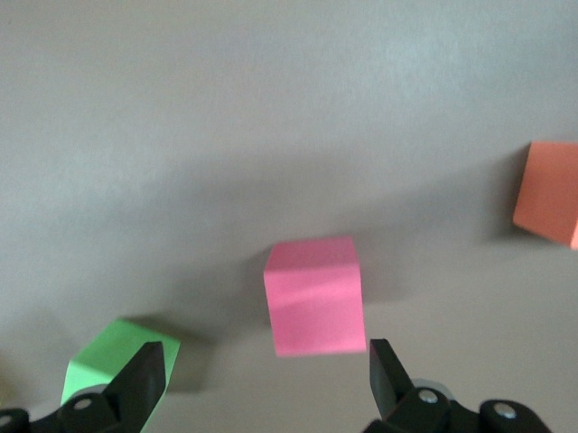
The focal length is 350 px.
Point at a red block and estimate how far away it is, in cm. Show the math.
Position in the image: (546, 207)
Edges: (545, 142), (545, 237)
Size in the image = 237 - 142 = 95 px
Actual size: about 6.3 cm
Depth = focal length * actual size / size in the image = 350 * 6.3 / 95 = 23.2 cm
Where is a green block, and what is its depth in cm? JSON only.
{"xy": [103, 358], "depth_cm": 25.5}
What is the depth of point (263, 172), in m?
0.256
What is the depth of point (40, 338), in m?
0.306
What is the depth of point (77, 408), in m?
0.100
